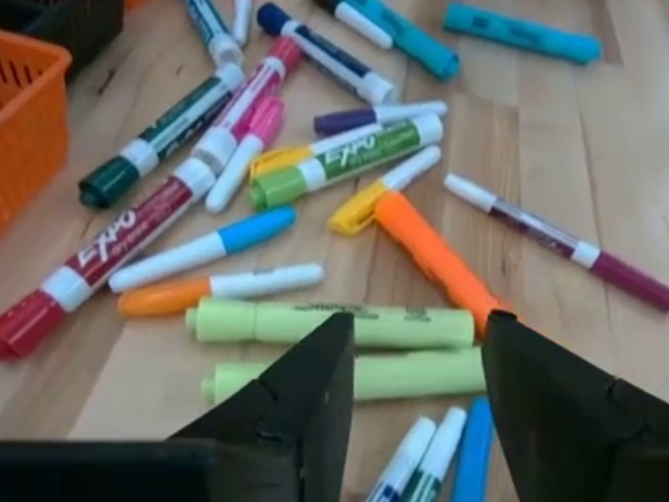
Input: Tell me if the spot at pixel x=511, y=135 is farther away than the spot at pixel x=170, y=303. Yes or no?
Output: Yes
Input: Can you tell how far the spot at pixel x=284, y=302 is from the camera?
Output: 24.0 centimetres
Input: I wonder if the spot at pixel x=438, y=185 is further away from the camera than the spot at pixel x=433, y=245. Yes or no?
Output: Yes
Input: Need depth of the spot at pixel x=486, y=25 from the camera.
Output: 38.0 centimetres
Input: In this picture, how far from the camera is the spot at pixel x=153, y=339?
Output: 22.6 centimetres
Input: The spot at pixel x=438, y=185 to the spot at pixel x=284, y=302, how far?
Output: 11.5 centimetres
